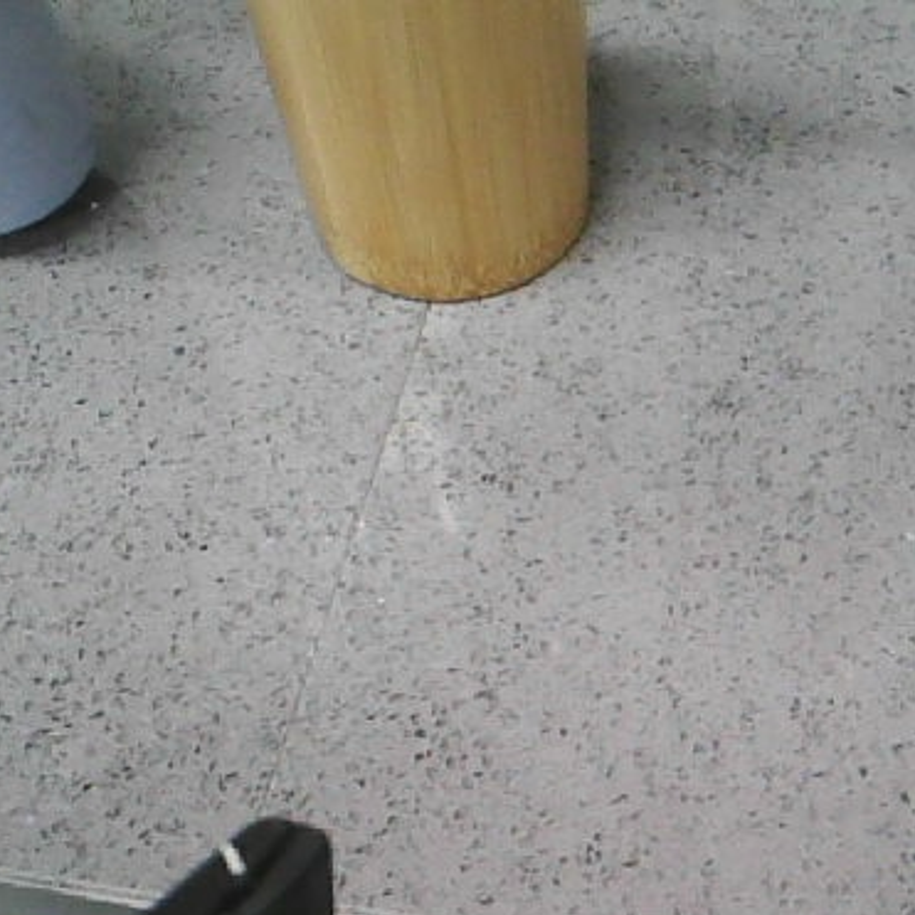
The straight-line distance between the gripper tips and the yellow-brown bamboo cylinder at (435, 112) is 22 centimeters.
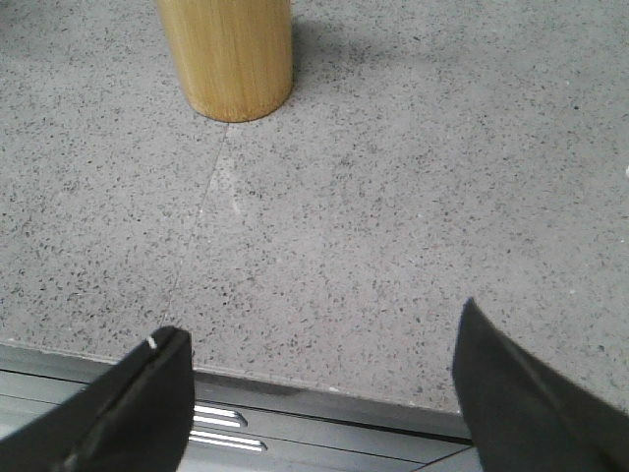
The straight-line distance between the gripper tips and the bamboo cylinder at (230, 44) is 22 centimeters.
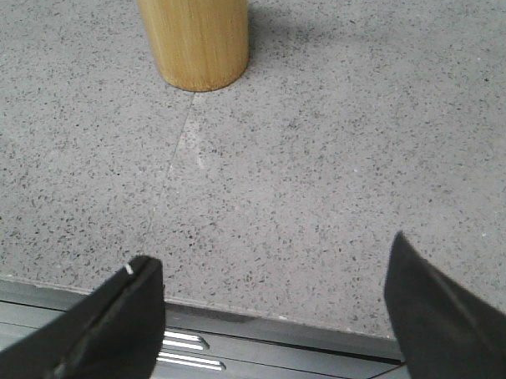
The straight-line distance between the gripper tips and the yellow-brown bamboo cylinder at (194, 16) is 22 centimeters.
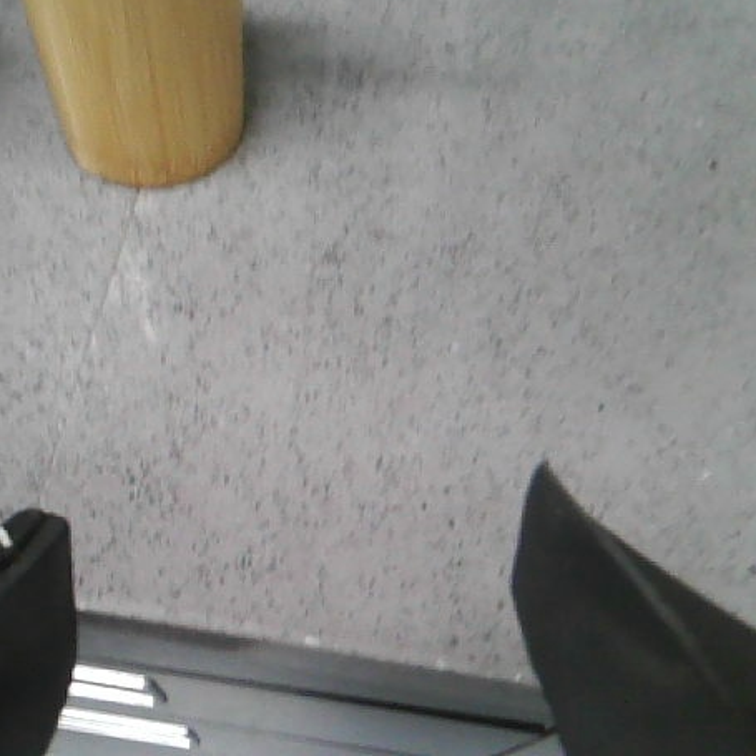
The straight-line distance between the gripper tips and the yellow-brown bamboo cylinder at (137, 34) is 22 centimeters.
